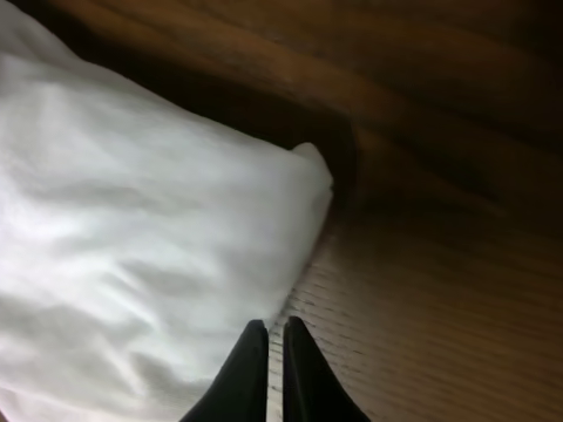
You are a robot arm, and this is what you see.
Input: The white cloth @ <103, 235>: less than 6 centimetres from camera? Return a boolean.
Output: False
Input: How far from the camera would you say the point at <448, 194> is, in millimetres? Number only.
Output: 125
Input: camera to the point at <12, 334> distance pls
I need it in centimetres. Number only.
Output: 15
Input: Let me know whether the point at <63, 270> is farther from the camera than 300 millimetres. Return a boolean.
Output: False
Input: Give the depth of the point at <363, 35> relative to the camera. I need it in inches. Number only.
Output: 5
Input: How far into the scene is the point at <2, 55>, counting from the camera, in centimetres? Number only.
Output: 13
